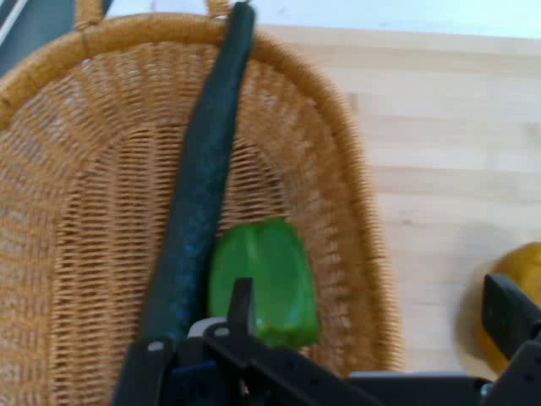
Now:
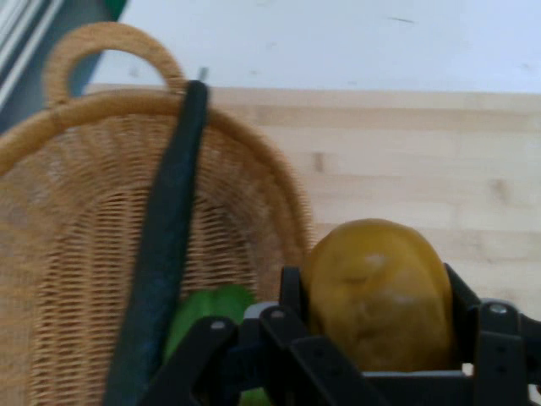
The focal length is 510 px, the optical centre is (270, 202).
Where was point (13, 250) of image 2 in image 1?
[31, 185]
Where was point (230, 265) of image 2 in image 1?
[262, 205]
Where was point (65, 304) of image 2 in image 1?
[87, 244]
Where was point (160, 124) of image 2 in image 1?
[193, 55]
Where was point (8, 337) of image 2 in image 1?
[27, 276]
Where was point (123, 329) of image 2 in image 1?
[158, 265]
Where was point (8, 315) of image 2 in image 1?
[26, 253]
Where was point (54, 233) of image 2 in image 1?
[74, 169]
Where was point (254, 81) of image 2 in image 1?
[281, 20]
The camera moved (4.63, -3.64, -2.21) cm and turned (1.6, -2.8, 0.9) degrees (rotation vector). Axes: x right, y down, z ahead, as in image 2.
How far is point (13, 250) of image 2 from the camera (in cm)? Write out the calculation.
In image 1: (31, 185)
Lens distortion: small
Corrected for the turn = (31, 185) rotated by (-1.6, 2.8, -0.9) degrees = (61, 203)
Disparity in x = 61 - 13 = 48 px
Pixels from centre = 61 - 270 = -209 px
Depth = (focal length × move right - pixels from centre × move ahead) / disparity = (510 × 4.63 - (-209) × (-2.21)) / 48 = (2361.3 - 461.89) / 48 = 1899.41 / 48 = 39.6 cm
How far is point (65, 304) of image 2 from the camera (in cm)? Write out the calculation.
In image 1: (87, 244)
Lens distortion: small
Corrected for the turn = (87, 244) rotated by (-1.6, 2.8, -0.9) degrees = (115, 260)
Disparity in x = 115 - 65 = 50 px
Pixels from centre = 115 - 270 = -155 px
Depth = (focal length × move right - pixels from centre × move ahead) / disparity = (510 × 4.63 - (-155) × (-2.21)) / 50 = (2361.3 - 342.55) / 50 = 2018.75 / 50 = 40.4 cm
